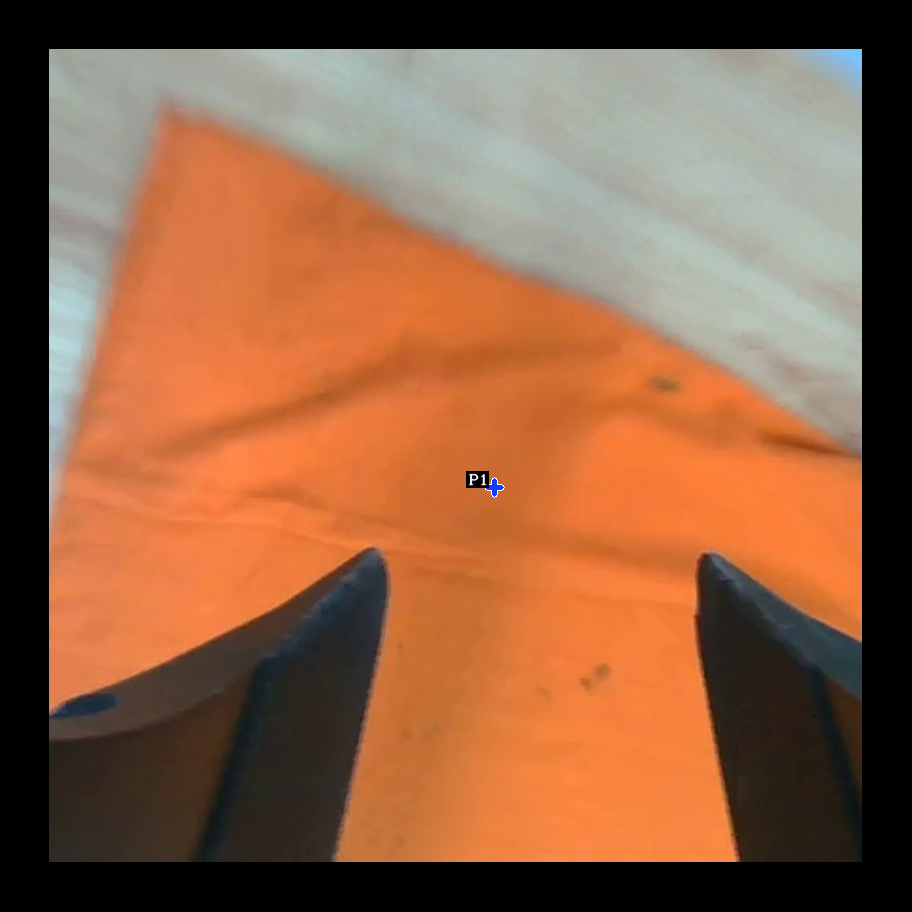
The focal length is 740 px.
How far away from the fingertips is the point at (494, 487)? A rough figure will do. Approximately 172 millimeters.
